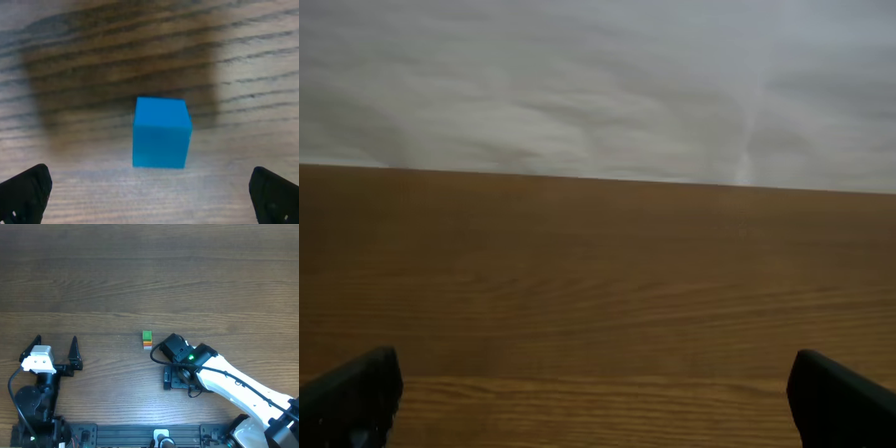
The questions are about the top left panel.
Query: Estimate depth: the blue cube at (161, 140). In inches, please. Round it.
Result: Around 4 in.
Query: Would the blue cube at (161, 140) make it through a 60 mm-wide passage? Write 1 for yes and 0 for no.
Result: 1
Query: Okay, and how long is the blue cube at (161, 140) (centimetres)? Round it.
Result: Around 4 cm.
